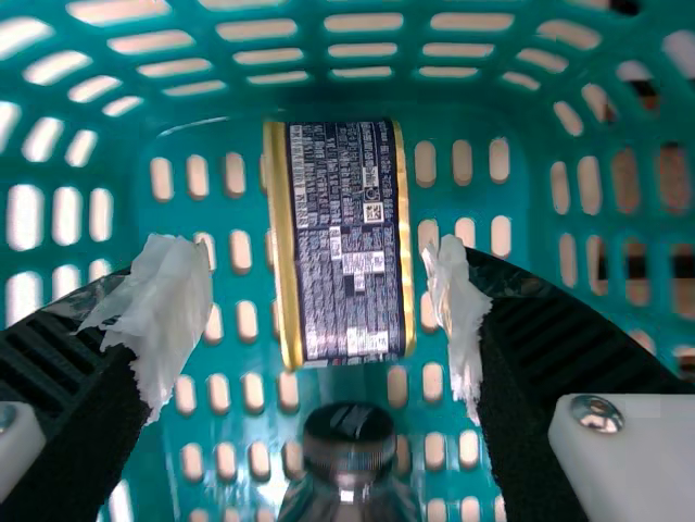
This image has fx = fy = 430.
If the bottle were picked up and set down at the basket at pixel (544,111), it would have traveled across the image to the right.
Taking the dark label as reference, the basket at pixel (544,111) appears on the right side in the photo.
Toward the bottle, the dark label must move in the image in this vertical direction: down.
